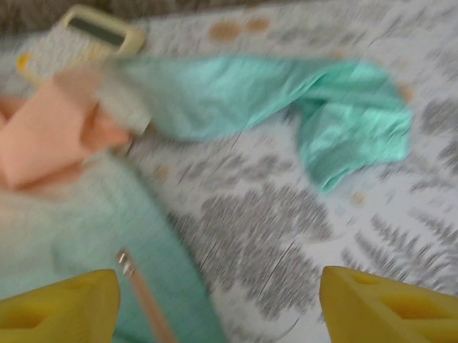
**Question:** Making a two-panel strip of the mint sleeve at (275, 93) and the orange zipper strip at (144, 295) arranged as they are in the photo, which panel goes on the right, the mint sleeve at (275, 93) or the orange zipper strip at (144, 295)?
Options: the orange zipper strip | the mint sleeve
**Answer:** the mint sleeve

**Question:** Pushed sideways the short way to the frame's border, which border does the orange zipper strip at (144, 295) hit, right or left?
Options: right | left
**Answer:** left

